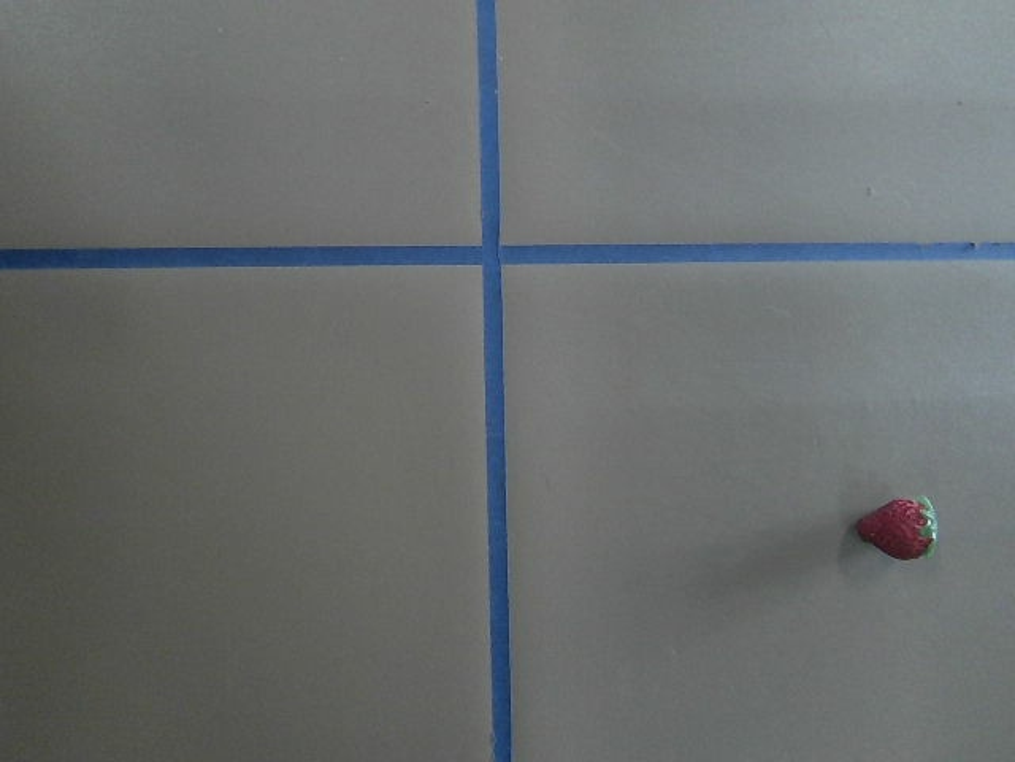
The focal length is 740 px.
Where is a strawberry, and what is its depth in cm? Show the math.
Pixel: (900, 527)
Edges: (895, 500), (899, 557)
Span in the image = √((899 - 895)² + (557 - 500)²) = 57 px
Real span ≈ 2.9 cm
Distance from the camera = focal length · real span / span in the image = 740 · 2.9 / 57 = 37.6 cm
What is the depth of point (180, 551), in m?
0.373
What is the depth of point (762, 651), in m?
0.398
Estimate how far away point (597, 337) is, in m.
0.389
